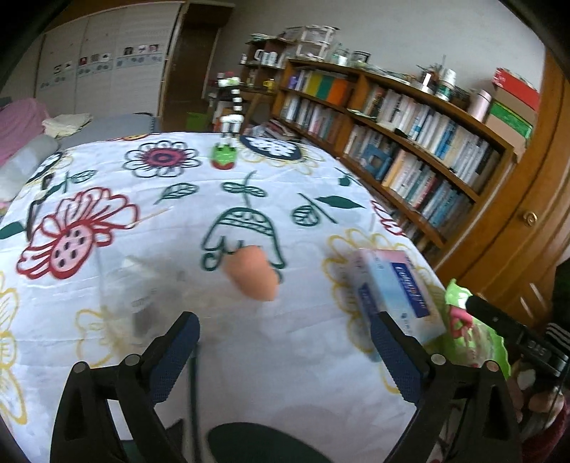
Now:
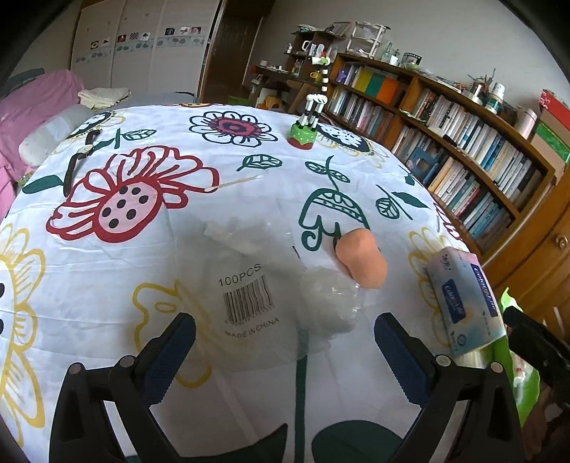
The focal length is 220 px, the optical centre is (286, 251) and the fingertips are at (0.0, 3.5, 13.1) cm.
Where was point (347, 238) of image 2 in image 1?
[235, 257]
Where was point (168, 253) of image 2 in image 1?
[97, 285]
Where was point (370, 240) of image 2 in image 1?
[258, 256]
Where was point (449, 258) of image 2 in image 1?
[362, 260]
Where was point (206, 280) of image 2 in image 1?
[122, 304]
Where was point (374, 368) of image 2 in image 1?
[266, 376]
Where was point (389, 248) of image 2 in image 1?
[300, 257]
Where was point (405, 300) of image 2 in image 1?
[312, 309]
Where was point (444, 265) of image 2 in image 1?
[358, 268]
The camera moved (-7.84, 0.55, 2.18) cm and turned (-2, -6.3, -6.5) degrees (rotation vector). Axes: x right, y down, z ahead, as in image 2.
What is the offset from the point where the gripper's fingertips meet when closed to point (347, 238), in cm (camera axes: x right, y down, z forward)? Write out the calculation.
In image 1: (235, 257)
Lens distortion: small
Without the rotation = (235, 257) rotated by (2, 6.3, 6.5) degrees = (260, 245)
Shift in x = 260 − 347 = -87 px
Pixels from centre = 260 − 286 = -26 px
Depth = (focal length × move right − pixels from centre × move ahead) / shift = (220 × (-7.84) − (-26) × 2.18) / (-87) = (-1724.8 − (-56.68)) / (-87) = -1668.12 / (-87) = 19.2 cm
Right of the camera = (x − centre x) × depth / focal length = (347 − 286) × 19.2 / 220 = 5.3 cm
Down from the camera = (y − centre y) × depth / focal length = (238 − 251) × 19.2 / 220 = -1.1 cm
Offset = (right, down, depth) − fingertips = (5.3, -1.1, 19.2) − (0.0, 3.5, 13.1) = (5.3, -4.6, 6.1) cm
Between the fingers? no
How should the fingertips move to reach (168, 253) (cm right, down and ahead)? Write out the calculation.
In image 1: (97, 285)
Lens distortion: too large to triangulate
Estimated depth ≈ 15.4 cm
Right of the camera ≈ -9.2 cm
Down from the camera ≈ 0.2 cm
Offset = (right, down, depth) − fingertips = (-9.2, 0.2, 15.4) − (0.0, 3.5, 13.1) = (-9.2, -3.3, 2.3) cm
Between the fingers? no
